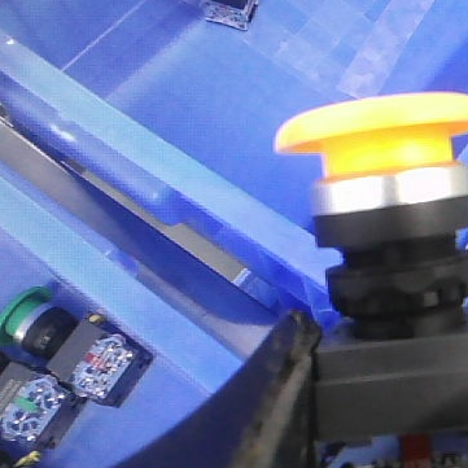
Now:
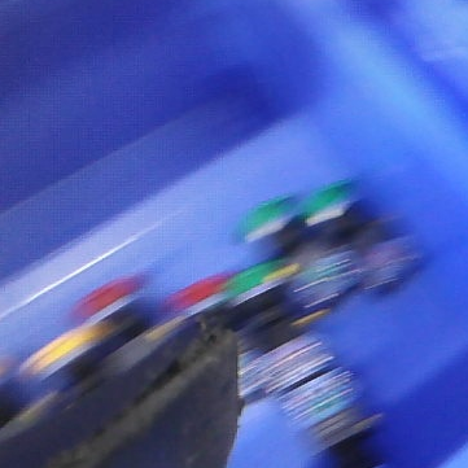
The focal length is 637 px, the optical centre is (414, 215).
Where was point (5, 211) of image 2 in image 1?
out of view
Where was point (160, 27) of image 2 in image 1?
out of view
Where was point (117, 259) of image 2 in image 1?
out of view
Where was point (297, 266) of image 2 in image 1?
out of view
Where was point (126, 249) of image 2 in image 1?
out of view
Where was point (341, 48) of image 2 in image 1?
out of view
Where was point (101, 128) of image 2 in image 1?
out of view
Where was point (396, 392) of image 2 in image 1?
out of view
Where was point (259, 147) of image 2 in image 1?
out of view
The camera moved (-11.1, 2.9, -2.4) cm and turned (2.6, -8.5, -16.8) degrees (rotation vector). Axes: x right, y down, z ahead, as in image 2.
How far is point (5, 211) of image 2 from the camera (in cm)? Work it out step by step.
Match in image 1: out of view, so can't triangulate
Depth by eye ≈ 42.3 cm
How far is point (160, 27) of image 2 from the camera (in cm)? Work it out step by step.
Match in image 1: out of view, so can't triangulate
Depth by eye ≈ 38.5 cm
